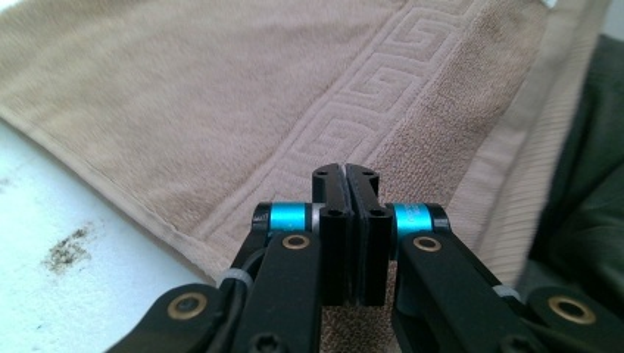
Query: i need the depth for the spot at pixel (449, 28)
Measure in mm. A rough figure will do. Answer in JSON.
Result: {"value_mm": 206}
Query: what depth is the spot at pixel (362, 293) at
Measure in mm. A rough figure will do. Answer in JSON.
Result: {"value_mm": 83}
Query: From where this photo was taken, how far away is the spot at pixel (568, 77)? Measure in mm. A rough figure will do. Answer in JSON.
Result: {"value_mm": 180}
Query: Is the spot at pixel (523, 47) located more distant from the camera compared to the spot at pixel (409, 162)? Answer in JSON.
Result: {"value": true}
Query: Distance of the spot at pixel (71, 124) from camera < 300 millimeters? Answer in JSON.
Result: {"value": true}
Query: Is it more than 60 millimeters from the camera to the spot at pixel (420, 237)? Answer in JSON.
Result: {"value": true}
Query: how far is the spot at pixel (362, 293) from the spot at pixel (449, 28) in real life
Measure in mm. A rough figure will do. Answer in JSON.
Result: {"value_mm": 192}
